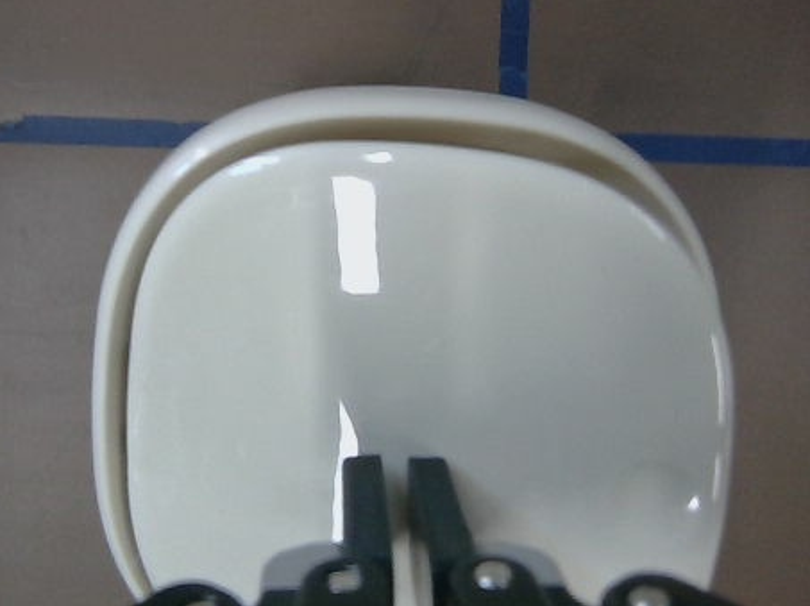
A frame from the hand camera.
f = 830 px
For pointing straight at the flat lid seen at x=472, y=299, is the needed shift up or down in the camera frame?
Up.
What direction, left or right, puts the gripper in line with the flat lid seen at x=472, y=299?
Right.
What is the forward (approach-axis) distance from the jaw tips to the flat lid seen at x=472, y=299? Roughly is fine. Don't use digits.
Twenty-three millimetres.
